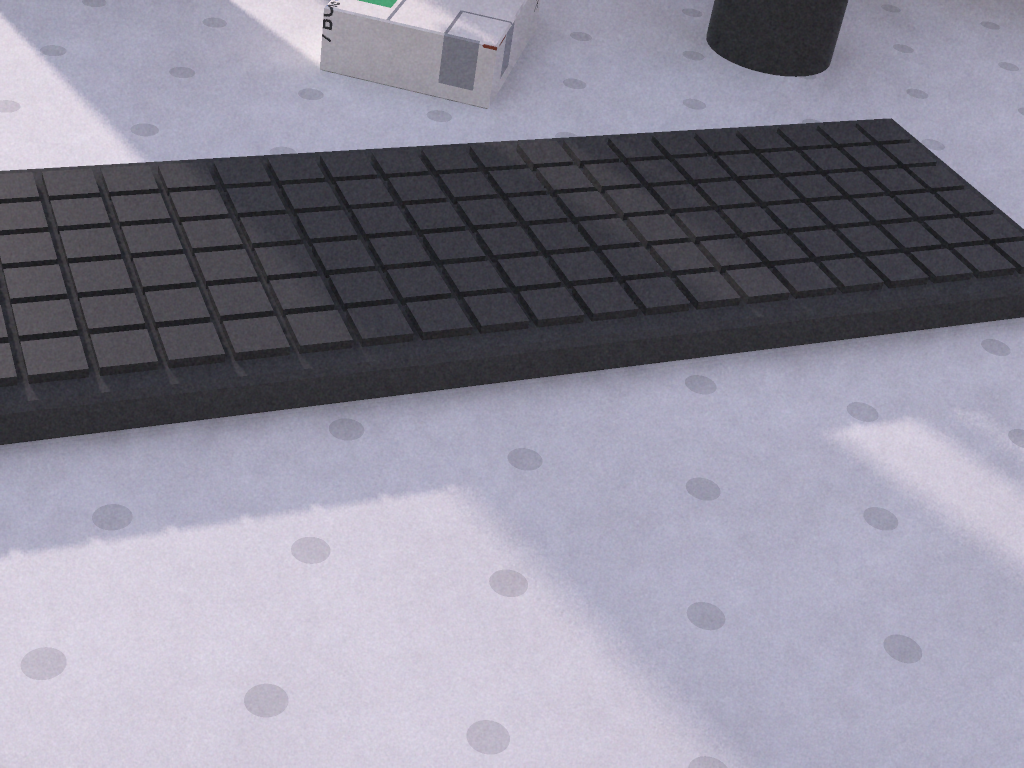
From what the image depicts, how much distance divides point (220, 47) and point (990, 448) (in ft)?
1.16

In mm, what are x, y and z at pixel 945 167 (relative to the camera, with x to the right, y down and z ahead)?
(174, -87, 602)

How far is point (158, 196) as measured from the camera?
49.3cm

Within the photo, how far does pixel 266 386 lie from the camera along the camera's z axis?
0.43m

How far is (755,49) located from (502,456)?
0.32 m

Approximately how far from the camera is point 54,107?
0.57 metres

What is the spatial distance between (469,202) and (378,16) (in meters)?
0.13

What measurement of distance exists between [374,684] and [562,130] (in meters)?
0.31

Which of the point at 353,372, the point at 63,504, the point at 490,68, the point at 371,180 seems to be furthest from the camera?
the point at 490,68

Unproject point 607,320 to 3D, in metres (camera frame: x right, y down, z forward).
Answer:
(0.030, -0.020, 0.476)

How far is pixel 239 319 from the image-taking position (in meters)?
0.45

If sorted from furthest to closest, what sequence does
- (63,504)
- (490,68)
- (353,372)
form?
(490,68)
(353,372)
(63,504)

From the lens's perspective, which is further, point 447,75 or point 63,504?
point 447,75

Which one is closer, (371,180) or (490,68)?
(371,180)

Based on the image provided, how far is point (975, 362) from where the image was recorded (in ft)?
1.69

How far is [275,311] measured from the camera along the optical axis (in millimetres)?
454

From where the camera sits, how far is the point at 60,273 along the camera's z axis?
449mm

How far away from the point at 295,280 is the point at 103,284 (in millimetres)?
57

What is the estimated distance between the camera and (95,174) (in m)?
0.50

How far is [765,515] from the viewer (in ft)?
1.42

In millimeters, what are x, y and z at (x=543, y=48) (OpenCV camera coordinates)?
(14, -151, 675)

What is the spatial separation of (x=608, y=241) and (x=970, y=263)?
0.13 meters
